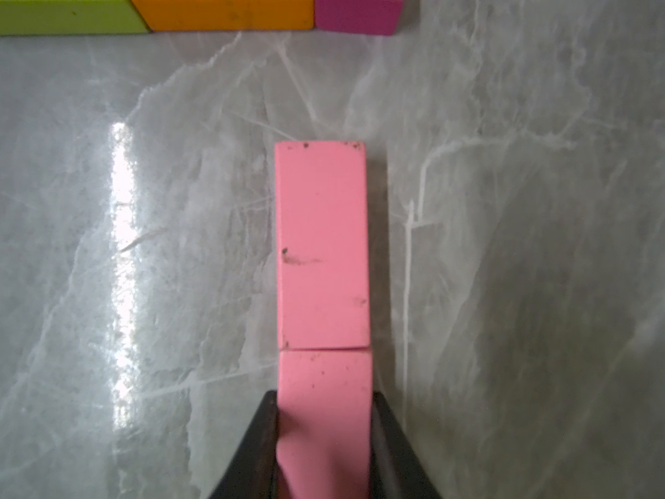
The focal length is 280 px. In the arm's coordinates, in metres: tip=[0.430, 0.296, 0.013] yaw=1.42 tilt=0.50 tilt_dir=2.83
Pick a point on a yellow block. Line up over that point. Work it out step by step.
Yellow block: pixel (25, 19)
Where the gripper would land: (327, 409)
Error right in the picture ~ -0.098 m
Error up in the picture ~ 0.119 m
Picture right, in the arm's axes = (cos(yaw), sin(yaw)) = (cos(1.42), sin(1.42)) = (0.150, 0.989)
Picture up, in the arm's axes = (-sin(yaw), cos(yaw)) = (-0.989, 0.150)
Move = error right * picture right + error up * picture up = -0.098 * (0.150, 0.989) + 0.119 * (-0.989, 0.150) = (-0.132, -0.079) m
New position = tip + move = (0.430, 0.296) + (-0.132, -0.079) = (0.298, 0.217) m
Length of the move = sqrt((-0.132)**2 + (-0.079)**2) = 0.154 m
Lined up already (within 0.02 m)? 0.154 >= 0.02, so no
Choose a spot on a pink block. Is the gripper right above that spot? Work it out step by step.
Pink block: pixel (321, 170)
Where the gripper would land: (327, 409)
Error right in the picture ~ -0.003 m
Error up in the picture ~ 0.073 m
Picture right, in the arm's axes = (cos(yaw), sin(yaw)) = (cos(1.42), sin(1.42)) = (0.150, 0.989)
Picture up, in the arm's axes = (-sin(yaw), cos(yaw)) = (-0.989, 0.150)
Move = error right * picture right + error up * picture up = -0.003 * (0.150, 0.989) + 0.073 * (-0.989, 0.150) = (-0.073, 0.008) m
New position = tip + move = (0.430, 0.296) + (-0.073, 0.008) = (0.357, 0.304) m
Length of the move = sqrt((-0.073)**2 + 0.008**2) = 0.073 m
Lined up (within 0.02 m)? 0.073 >= 0.02, so no
